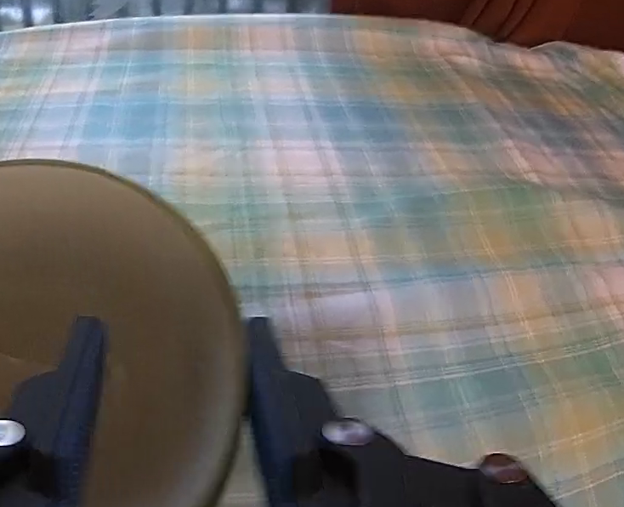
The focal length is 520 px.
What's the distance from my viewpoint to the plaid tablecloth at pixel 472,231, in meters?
0.314
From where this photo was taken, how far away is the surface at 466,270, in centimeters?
29.1
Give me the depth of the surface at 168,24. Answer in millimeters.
454
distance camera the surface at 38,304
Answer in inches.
5.7
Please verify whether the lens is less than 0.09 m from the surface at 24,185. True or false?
false
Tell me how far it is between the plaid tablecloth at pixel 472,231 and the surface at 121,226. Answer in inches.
9.2
